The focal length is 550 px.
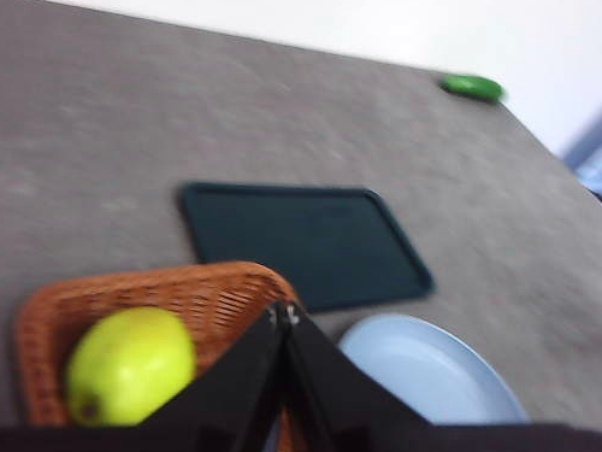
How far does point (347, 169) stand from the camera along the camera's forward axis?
2.335ft

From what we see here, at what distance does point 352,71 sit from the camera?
935mm

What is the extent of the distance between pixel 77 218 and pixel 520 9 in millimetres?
902

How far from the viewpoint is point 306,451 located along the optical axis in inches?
3.81

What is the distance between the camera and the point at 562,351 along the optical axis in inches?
25.44

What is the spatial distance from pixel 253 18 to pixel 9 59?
1.231 ft

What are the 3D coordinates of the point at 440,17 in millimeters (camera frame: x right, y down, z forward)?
(245, -368, 965)

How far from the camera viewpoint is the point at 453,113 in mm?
994

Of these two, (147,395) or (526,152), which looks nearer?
(147,395)

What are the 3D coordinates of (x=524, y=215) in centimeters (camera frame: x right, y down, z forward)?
(33.7, -1.7, 84.0)

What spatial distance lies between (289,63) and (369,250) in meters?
0.39

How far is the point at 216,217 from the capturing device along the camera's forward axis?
53.7 cm

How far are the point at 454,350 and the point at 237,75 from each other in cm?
46.1

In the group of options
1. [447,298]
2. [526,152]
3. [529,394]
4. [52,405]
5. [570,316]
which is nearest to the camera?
[52,405]

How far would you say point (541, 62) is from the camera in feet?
3.76

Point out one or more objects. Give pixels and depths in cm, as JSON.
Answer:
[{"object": "green apple", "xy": [130, 365], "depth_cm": 30.9}, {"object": "basket", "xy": [202, 294], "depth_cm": 40.9}]

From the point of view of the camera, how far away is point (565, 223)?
2.886 ft

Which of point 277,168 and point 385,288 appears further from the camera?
point 277,168
